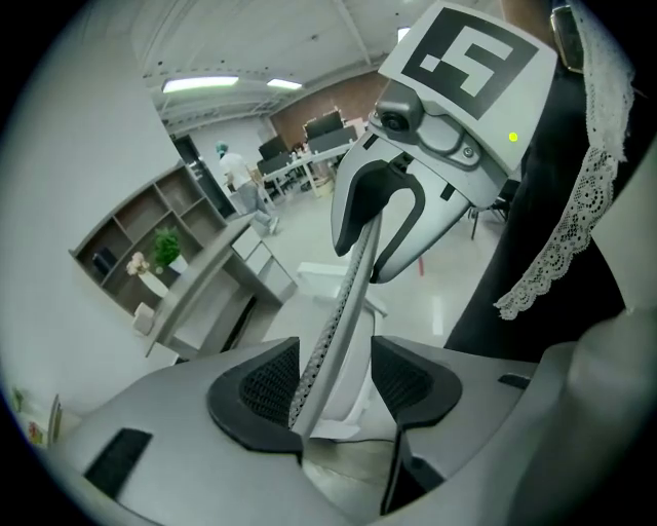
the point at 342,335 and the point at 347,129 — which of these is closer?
the point at 342,335

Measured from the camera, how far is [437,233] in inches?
4.24

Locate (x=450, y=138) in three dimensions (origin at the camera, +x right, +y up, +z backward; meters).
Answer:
(0.087, 0.091, -0.078)

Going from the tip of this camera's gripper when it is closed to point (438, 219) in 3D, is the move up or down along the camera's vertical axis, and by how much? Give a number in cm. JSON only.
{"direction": "up", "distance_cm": 8.7}

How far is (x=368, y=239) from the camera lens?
14.2 centimetres

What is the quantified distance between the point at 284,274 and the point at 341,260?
1.780 ft

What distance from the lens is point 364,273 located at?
127 millimetres

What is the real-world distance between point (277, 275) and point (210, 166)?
3.998m

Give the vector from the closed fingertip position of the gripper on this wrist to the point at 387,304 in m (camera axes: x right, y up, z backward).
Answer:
(0.361, -0.227, -0.853)

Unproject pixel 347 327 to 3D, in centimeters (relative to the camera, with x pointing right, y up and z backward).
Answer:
(1.2, -4.6, -10.5)

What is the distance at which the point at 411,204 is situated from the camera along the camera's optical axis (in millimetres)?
1684

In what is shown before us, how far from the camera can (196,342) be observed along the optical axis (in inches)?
32.56

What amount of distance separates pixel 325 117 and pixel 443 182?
2.785 m

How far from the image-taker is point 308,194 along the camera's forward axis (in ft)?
10.925

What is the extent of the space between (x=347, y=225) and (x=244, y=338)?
1455mm

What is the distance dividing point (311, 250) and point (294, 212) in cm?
144.9

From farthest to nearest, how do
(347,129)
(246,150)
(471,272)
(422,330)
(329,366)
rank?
(246,150)
(347,129)
(471,272)
(422,330)
(329,366)

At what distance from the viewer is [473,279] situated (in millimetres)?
823

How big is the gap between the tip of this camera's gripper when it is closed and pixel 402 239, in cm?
8.8

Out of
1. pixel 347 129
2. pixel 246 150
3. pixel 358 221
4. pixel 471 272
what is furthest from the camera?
pixel 246 150

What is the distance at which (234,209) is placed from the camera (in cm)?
365.6

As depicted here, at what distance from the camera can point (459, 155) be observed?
0.081m

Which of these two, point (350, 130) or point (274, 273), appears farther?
point (350, 130)

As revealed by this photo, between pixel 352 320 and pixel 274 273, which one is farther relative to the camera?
pixel 274 273

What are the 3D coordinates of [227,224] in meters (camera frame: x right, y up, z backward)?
(-0.809, 0.293, -1.060)

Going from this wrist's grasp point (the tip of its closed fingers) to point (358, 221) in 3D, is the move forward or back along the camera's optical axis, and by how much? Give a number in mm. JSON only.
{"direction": "forward", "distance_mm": 37}

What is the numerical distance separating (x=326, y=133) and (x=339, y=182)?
2722 mm
